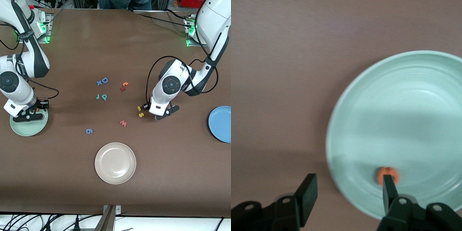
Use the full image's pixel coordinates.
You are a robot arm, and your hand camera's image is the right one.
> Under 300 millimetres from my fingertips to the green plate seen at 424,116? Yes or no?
yes
